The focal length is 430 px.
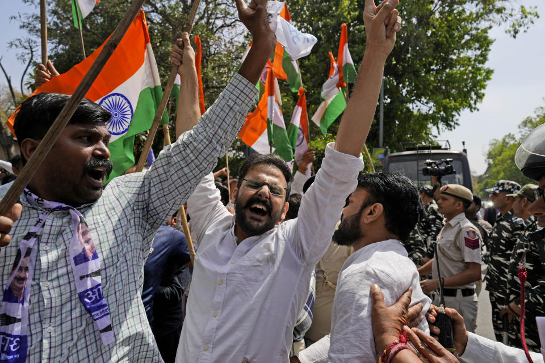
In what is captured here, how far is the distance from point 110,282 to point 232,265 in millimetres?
726

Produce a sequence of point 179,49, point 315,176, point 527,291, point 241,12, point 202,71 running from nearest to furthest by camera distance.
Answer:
point 241,12, point 315,176, point 179,49, point 527,291, point 202,71

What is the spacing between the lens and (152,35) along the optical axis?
12.4 m

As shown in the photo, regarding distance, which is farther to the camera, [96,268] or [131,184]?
[131,184]

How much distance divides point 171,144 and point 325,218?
0.73 metres

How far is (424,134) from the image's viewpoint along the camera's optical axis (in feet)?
66.5

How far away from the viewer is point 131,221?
1572 millimetres

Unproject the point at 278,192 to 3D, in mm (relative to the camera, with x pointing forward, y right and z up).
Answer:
(2352, 32, -60)

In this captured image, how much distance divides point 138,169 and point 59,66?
1327cm

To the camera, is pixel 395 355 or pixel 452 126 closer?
pixel 395 355

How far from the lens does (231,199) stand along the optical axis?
4.75 m

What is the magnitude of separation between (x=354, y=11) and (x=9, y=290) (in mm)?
18973

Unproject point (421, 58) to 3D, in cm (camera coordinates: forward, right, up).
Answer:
(1869, 643, 533)

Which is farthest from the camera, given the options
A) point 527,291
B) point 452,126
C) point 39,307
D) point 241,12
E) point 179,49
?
point 452,126

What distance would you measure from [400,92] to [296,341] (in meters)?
18.3

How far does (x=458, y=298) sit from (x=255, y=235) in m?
3.41

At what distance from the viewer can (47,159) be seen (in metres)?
1.47

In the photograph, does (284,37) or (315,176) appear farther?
(284,37)

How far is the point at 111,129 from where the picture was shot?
2.83 m

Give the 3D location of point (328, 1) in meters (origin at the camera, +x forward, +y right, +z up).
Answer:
(17.52, 2.26, 7.27)

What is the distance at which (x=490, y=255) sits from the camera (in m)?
5.45

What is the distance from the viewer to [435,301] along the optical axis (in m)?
5.71

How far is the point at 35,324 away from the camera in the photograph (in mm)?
1298
